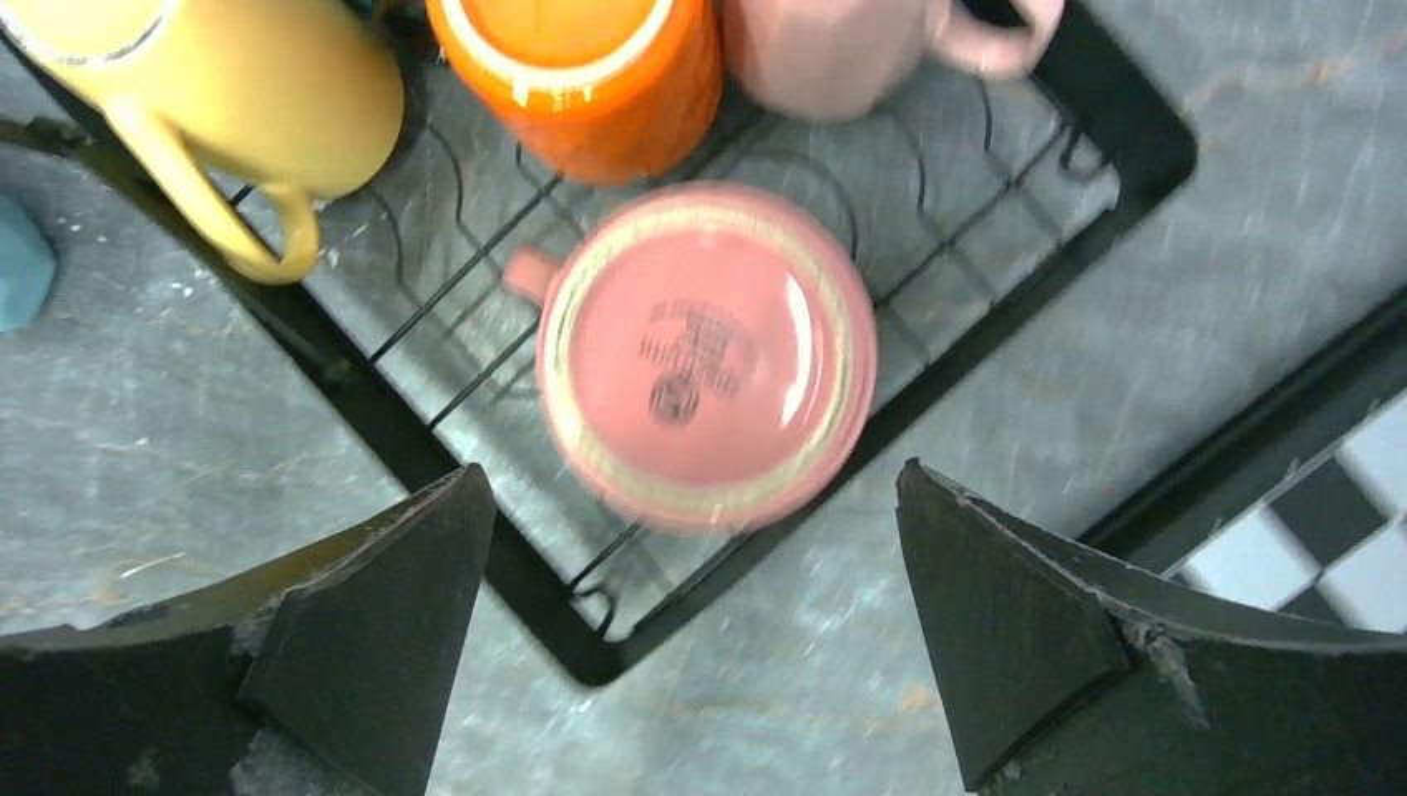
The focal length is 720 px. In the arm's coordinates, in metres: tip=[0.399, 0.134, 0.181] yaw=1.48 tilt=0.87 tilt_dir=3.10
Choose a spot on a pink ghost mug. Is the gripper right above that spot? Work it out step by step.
Pink ghost mug: pixel (710, 352)
Spot straight below the gripper: (699, 466)
Offset right in the image ~ 0.002 m
Offset up in the image ~ 0.028 m
Image right, in the arm's axes = (cos(yaw), sin(yaw)) = (cos(1.48), sin(1.48)) = (0.091, 0.996)
Image up, in the arm's axes = (-sin(yaw), cos(yaw)) = (-0.996, 0.091)
Move = offset right * image right + offset up * image up = 0.002 * (0.091, 0.996) + 0.028 * (-0.996, 0.091) = (-0.028, 0.005) m
New position = tip + move = (0.399, 0.134) + (-0.028, 0.005) = (0.371, 0.139) m
Length of the move = sqrt((-0.028)**2 + 0.005**2) = 0.028 m
Lined up (within 0.02 m)? 0.028 >= 0.02, so no
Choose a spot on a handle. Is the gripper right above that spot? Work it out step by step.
Handle: pixel (148, 133)
Spot straight below the gripper: (699, 466)
Offset right in the image ~ -0.166 m
Offset up in the image ~ 0.095 m
Image right, in the arm's axes = (cos(yaw), sin(yaw)) = (cos(1.48), sin(1.48)) = (0.091, 0.996)
Image up, in the arm's axes = (-sin(yaw), cos(yaw)) = (-0.996, 0.091)
Move = offset right * image right + offset up * image up = -0.166 * (0.091, 0.996) + 0.095 * (-0.996, 0.091) = (-0.110, -0.157) m
New position = tip + move = (0.399, 0.134) + (-0.110, -0.157) = (0.289, -0.023) m
Length of the move = sqrt((-0.110)**2 + (-0.157)**2) = 0.192 m
Lined up (within 0.02 m)? 0.192 >= 0.02, so no
